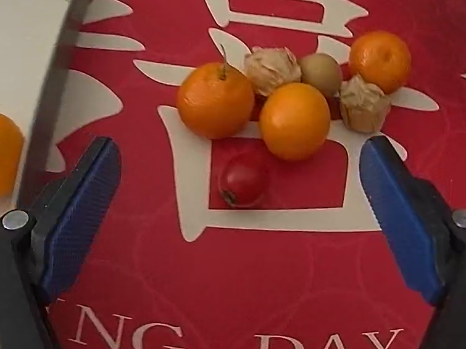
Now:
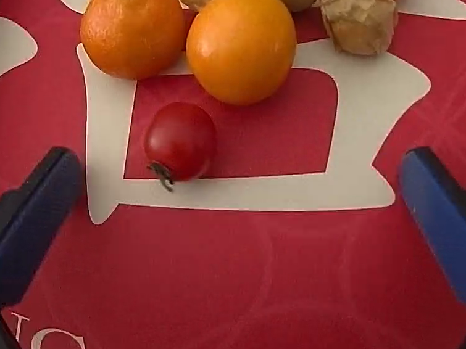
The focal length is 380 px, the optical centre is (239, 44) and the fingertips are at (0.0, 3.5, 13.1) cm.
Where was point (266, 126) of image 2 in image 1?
[303, 176]
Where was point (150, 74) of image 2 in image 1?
[225, 136]
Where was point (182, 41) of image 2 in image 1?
[253, 114]
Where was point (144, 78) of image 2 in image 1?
[220, 137]
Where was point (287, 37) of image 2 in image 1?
[327, 118]
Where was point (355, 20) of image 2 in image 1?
[365, 109]
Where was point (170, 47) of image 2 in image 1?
[245, 118]
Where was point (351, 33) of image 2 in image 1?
[361, 118]
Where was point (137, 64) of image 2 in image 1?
[222, 128]
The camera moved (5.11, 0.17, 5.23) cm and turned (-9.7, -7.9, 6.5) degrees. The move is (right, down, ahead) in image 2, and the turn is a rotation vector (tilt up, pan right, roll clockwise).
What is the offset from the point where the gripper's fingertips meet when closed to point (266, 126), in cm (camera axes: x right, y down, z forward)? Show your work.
Match in image 1: (303, 176)
Lens distortion: small
Corrected for the turn = (303, 176) rotated by (9.7, 7.9, -6.5) degrees = (366, 100)
Disparity in x = 366 − 266 = 100 px
Pixels from centre = 366 − 239 = 127 px
Depth = (focal length × move right − pixels from centre × move ahead) / disparity = (380 × 5.11 − 127 × 5.23) / 100 = (1941.8 − 664.21) / 100 = 1277.59 / 100 = 12.8 cm
Right of the camera = (x − centre x) × depth / focal length = (266 − 239) × 12.8 / 380 = 0.9 cm
Down from the camera = (y − centre y) × depth / focal length = (126 − 44) × 12.8 / 380 = 2.8 cm
From the fingertips = (right, down, depth) − fingertips = (0.9, 2.8, 12.8) − (0.0, 3.5, 13.1) = (0.9, -0.7, -0.3) cm
Is that point where the fingertips would close? yes
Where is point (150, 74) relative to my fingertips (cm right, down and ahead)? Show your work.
Match in image 1: (225, 136)
Lens distortion: small
Corrected for the turn = (225, 136) rotated by (9.7, 7.9, -6.5) degrees = (284, 68)
Disparity in x = 284 − 150 = 134 px
Pixels from centre = 284 − 239 = 45 px
Depth = (focal length × move right − pixels from centre × move ahead) / disparity = (380 × 5.11 − 45 × 5.23) / 134 = (1941.8 − 235.35) / 134 = 1706.45 / 134 = 12.7 cm
Right of the camera = (x − centre x) × depth / focal length = (150 − 239) × 12.7 / 380 = -3.0 cm
Down from the camera = (y − centre y) × depth / focal length = (74 − 44) × 12.7 / 380 = 1.0 cm
From the fingertips = (right, down, depth) − fingertips = (-3.0, 1.0, 12.7) − (0.0, 3.5, 13.1) = (-3.0, -2.5, -0.4) cm
Is that point where the fingertips would close? no
